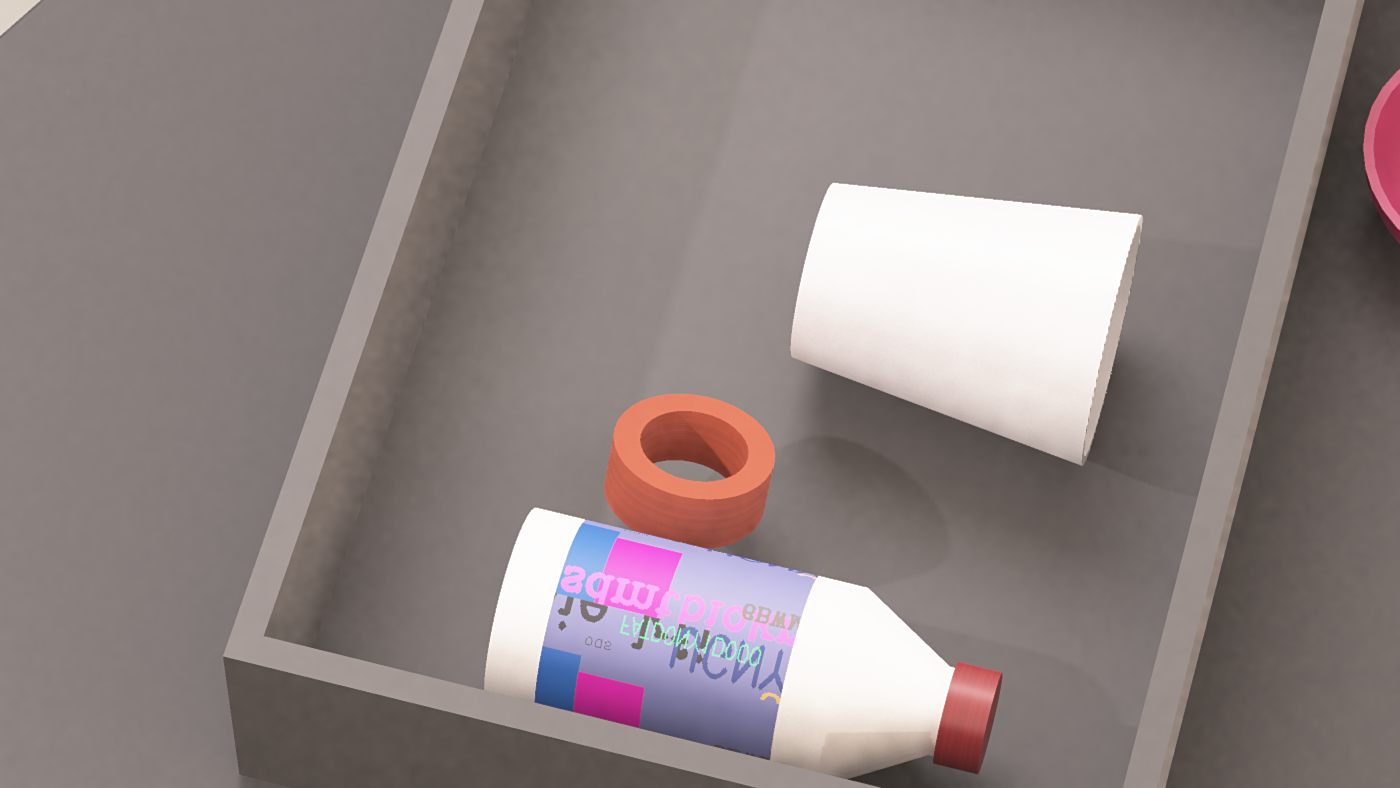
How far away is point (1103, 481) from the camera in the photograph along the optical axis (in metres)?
1.687

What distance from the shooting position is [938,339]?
1644 millimetres

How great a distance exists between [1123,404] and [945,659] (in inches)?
4.04

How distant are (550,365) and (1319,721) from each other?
25.5 cm

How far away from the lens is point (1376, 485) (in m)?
1.691

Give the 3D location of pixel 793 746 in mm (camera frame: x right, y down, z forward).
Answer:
(26, 100, 1597)

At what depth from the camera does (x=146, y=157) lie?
1.745m

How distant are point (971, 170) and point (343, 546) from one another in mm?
233

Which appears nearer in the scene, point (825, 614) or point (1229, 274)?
point (825, 614)

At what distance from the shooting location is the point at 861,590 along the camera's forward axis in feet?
5.288

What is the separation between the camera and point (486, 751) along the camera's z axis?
5.190 ft

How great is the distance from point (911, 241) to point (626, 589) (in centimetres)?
13.8

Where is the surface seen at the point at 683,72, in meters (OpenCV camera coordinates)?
(-0.005, -0.100, 1.759)

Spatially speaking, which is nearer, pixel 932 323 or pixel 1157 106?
pixel 932 323

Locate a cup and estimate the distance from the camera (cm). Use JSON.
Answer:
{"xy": [971, 307], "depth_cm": 164.0}

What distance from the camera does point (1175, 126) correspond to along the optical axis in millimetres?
1750

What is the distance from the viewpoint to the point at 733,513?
1633mm
